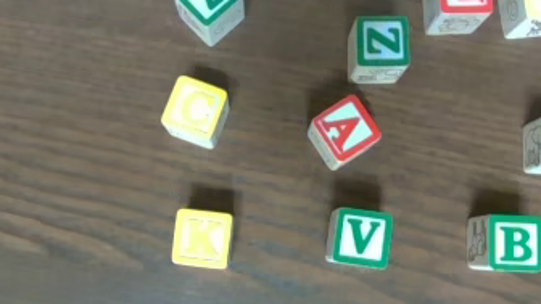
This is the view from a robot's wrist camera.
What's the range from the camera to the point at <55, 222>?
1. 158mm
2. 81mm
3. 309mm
3

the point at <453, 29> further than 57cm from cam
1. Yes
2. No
2

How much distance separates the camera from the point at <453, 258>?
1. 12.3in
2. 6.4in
1

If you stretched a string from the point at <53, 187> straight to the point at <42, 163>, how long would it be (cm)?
1.7cm

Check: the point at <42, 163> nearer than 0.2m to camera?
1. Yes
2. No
2

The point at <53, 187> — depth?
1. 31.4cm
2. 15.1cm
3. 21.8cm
1

